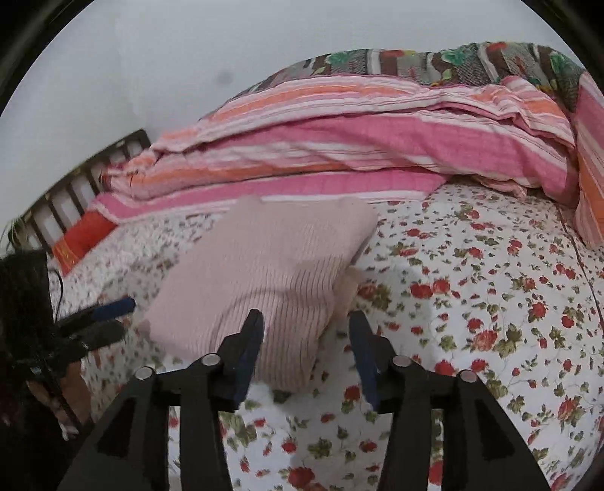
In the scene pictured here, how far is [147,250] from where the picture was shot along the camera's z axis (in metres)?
0.424

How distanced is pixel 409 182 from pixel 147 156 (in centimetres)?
89.5

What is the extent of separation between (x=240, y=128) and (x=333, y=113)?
19.9 cm

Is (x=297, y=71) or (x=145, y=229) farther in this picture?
(x=145, y=229)

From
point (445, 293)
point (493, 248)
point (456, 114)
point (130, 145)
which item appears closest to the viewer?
point (445, 293)

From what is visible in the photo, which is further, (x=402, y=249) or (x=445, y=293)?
(x=402, y=249)

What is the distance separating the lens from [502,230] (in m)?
0.232

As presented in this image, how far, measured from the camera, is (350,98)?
13.17 inches

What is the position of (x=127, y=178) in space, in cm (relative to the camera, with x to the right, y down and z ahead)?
(-69.5, -30.6, 66.8)

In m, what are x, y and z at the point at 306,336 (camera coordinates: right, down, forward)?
(0.000, 0.048, 0.137)

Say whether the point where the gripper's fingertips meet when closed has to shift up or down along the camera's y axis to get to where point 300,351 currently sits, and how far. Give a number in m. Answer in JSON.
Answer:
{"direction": "down", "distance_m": 0.020}

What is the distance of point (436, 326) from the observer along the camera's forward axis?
16.5 centimetres

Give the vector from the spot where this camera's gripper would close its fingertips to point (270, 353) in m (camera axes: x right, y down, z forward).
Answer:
(-0.024, 0.023, 0.006)

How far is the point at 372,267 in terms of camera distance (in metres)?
0.245

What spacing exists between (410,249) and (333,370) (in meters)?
0.166

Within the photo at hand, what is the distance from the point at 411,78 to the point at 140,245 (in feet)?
2.371

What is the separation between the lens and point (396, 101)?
1.006 feet

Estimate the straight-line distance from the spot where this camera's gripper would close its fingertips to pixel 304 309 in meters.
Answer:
0.018

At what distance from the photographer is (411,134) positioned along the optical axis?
1.014 ft

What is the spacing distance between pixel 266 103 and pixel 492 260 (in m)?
0.484

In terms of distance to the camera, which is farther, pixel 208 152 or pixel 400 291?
pixel 208 152

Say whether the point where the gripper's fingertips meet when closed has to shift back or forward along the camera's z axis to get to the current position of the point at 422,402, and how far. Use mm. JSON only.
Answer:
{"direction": "back", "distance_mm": 75}

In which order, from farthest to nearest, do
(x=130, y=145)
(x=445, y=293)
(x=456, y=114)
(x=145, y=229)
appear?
(x=130, y=145), (x=145, y=229), (x=456, y=114), (x=445, y=293)

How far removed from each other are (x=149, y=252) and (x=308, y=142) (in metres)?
0.391

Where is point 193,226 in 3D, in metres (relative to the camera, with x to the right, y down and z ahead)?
(-0.241, -0.067, 0.451)

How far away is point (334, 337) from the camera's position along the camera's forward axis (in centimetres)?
18.4

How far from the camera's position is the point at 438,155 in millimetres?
307
